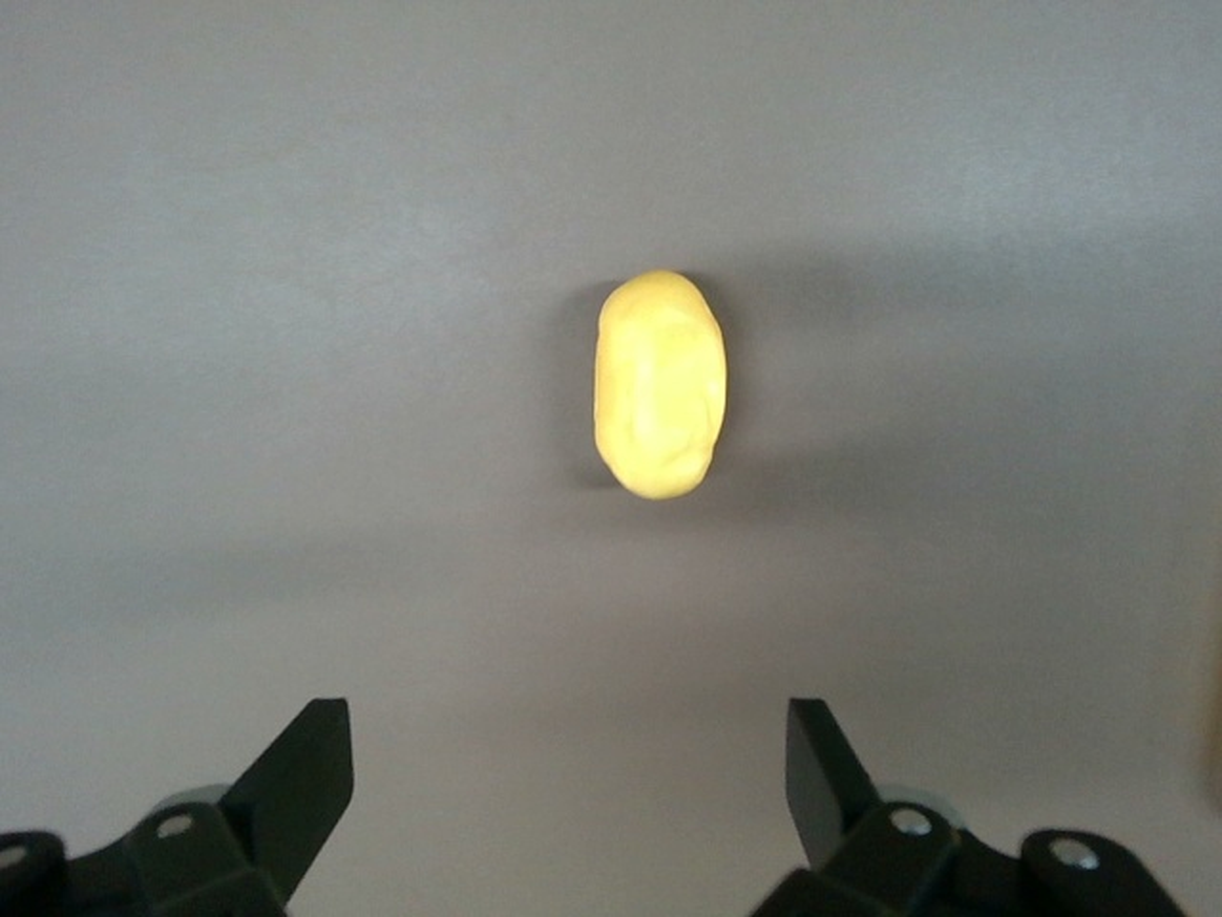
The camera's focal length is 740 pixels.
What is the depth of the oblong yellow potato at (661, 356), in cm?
27.1
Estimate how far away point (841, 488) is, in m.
0.339
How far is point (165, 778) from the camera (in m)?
0.375
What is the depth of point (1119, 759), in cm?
37.4
